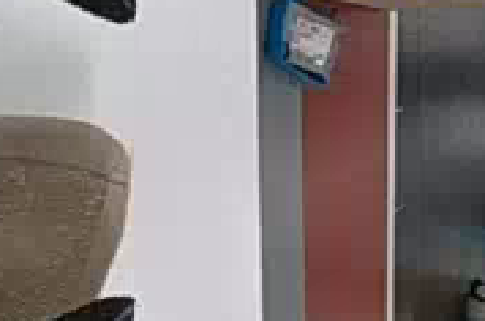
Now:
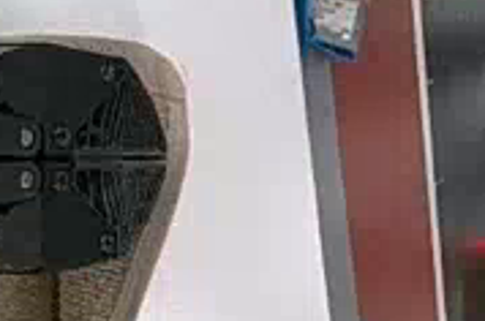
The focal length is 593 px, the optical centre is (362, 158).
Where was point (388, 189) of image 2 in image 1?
[347, 213]
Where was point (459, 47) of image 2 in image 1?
[431, 79]
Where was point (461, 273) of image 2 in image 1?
[413, 303]
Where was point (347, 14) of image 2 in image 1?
[322, 40]
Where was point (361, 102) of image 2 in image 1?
[329, 125]
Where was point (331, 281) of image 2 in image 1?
[281, 301]
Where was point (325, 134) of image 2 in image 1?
[290, 154]
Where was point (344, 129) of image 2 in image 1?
[310, 150]
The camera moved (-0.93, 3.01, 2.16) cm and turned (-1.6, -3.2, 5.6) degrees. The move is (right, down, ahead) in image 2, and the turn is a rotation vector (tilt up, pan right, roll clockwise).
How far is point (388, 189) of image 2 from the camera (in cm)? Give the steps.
Match in image 1: (347, 213)
Lens distortion: small
With the camera's turn undone = (347, 213) rotated by (1.6, 3.2, -5.6) degrees = (385, 196)
Shift in y = 196 − 189 = 7 px, too small to triangulate
Depth ≈ 249.2 cm
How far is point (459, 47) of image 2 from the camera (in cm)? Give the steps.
Match in image 1: (431, 79)
Lens distortion: small
With the camera's turn undone = (431, 79) rotated by (1.6, 3.2, -5.6) degrees = (456, 53)
Shift in y = 53 − 47 = 6 px, too small to triangulate
Depth ≈ 345.3 cm
